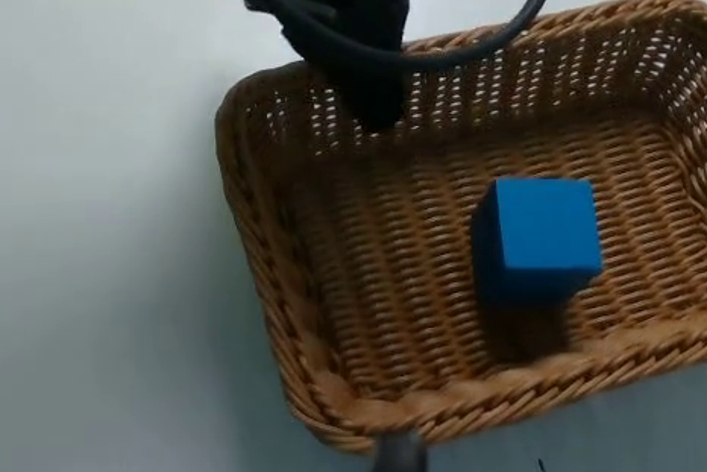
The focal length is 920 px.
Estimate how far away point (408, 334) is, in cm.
47.7
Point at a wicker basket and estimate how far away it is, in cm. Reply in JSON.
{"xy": [346, 365], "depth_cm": 46.5}
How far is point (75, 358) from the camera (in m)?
0.45
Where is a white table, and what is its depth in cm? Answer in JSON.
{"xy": [43, 167], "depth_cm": 48.4}
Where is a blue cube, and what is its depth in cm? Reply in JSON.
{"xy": [540, 236], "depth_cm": 44.6}
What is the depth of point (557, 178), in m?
0.53
